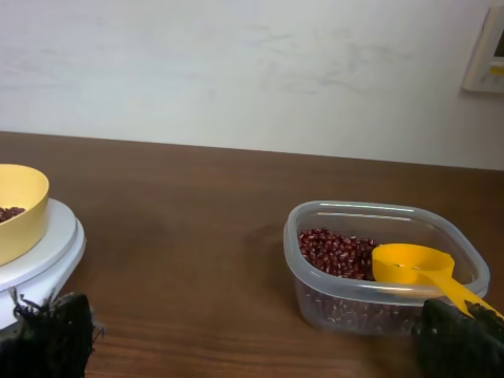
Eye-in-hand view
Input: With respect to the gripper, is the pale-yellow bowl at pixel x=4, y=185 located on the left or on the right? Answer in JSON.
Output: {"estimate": "left"}
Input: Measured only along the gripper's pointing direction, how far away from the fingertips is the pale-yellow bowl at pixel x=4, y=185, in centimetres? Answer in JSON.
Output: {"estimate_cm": 23.1}
